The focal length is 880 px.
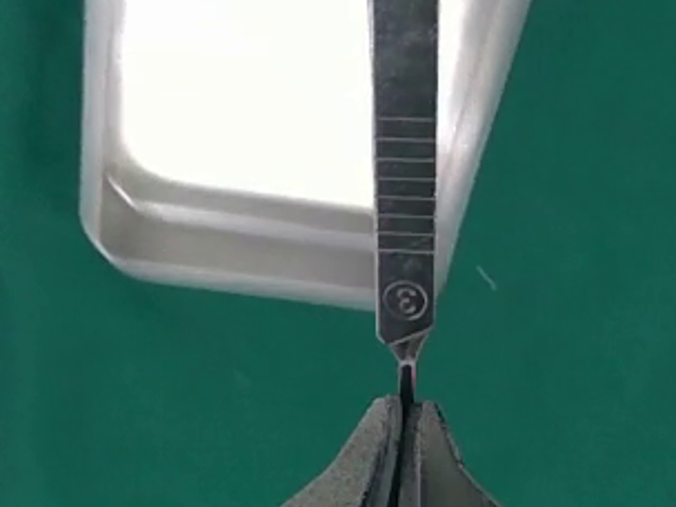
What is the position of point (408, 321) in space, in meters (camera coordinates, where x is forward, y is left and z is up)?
(0.131, -0.011, -0.010)

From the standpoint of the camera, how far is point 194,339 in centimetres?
27.0

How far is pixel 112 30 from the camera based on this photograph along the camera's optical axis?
8.68 inches

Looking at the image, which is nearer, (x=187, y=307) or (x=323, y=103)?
(x=323, y=103)

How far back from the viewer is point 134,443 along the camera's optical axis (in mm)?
289

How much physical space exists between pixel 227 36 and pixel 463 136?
0.067 meters

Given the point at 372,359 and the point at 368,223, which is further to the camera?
the point at 372,359

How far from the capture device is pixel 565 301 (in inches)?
10.62

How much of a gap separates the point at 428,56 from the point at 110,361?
191mm

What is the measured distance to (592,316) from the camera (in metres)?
0.273

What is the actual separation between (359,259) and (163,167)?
5.7 centimetres

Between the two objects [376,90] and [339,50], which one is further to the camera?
[339,50]

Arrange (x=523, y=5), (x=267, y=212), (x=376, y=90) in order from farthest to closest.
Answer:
1. (x=267, y=212)
2. (x=523, y=5)
3. (x=376, y=90)

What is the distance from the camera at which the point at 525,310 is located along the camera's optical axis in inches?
10.67

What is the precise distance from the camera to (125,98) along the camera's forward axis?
231mm

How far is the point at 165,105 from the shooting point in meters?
0.232

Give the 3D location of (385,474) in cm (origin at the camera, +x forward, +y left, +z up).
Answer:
(10.6, -0.6, -2.7)

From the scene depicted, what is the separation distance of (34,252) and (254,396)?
0.079 m

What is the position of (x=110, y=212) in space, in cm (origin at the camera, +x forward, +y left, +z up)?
(23.0, 5.7, 1.0)

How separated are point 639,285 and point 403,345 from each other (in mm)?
160

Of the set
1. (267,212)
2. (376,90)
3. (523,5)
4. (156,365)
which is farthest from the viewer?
(156,365)

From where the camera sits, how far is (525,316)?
272 millimetres

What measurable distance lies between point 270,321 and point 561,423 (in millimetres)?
109
